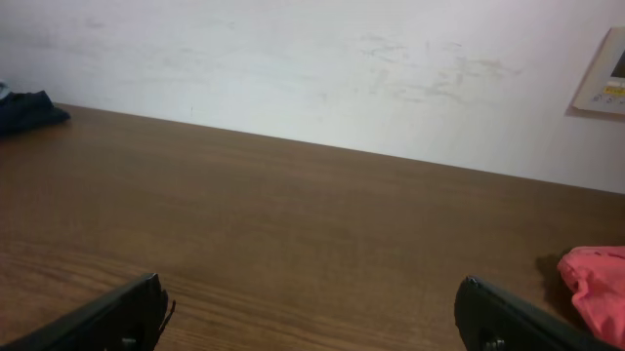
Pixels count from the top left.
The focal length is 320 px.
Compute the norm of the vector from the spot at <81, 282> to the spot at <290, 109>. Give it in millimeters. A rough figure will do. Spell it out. four hundred twenty-six millimetres
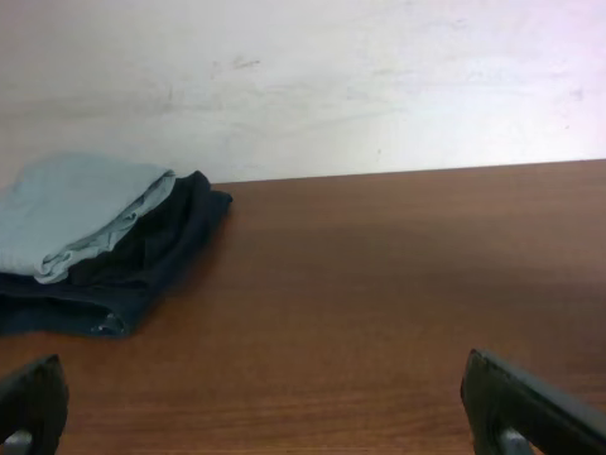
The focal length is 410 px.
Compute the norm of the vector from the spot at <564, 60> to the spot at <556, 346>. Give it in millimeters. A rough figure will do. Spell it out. four hundred eighteen millimetres
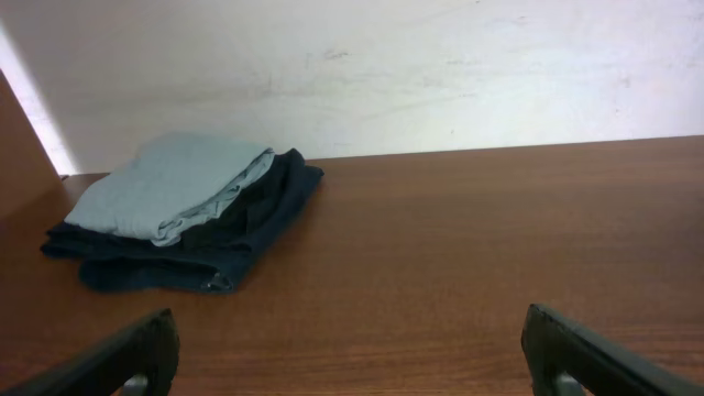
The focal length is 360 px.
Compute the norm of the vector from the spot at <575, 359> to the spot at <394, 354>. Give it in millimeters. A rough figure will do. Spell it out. two hundred twenty-seven millimetres
